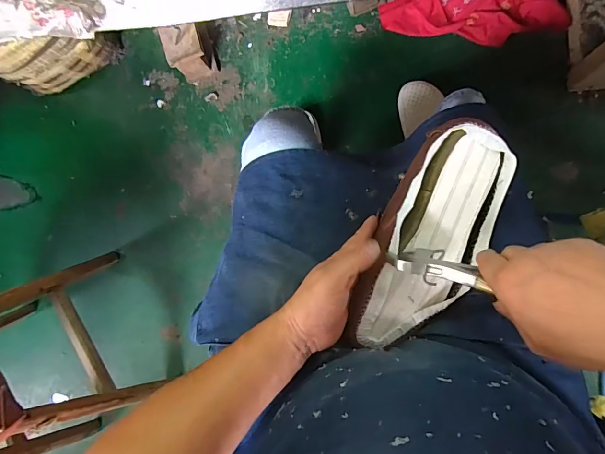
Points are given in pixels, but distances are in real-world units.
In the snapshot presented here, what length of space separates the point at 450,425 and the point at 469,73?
946 mm

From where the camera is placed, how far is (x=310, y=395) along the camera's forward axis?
0.34 metres

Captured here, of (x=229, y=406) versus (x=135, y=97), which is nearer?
(x=229, y=406)

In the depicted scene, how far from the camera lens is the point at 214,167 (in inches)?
41.50

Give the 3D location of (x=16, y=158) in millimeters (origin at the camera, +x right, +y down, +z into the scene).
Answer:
(-866, -206, 1157)

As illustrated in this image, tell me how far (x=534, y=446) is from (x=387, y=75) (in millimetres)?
914

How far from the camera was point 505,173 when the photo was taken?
386mm

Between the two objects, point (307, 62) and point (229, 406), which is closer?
point (229, 406)

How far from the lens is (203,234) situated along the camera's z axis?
3.426ft

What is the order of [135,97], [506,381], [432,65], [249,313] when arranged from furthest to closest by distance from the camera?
[135,97] → [432,65] → [249,313] → [506,381]

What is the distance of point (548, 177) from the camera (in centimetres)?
95.0

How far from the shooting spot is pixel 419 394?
0.971ft

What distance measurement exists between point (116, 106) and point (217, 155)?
0.34 metres

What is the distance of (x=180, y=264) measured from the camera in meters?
1.05

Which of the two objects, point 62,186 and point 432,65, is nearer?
point 432,65

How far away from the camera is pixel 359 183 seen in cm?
49.1

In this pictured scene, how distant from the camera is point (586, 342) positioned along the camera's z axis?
0.23 metres

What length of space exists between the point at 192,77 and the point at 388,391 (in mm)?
995

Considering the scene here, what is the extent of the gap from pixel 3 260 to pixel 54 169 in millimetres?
318

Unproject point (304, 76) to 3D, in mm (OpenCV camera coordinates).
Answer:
(4, -401, 1021)

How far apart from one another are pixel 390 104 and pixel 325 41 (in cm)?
24.7

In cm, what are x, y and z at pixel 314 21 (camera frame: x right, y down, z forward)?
(3.3, -55.1, 102.8)

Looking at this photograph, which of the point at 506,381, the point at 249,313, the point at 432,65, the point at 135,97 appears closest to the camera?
the point at 506,381
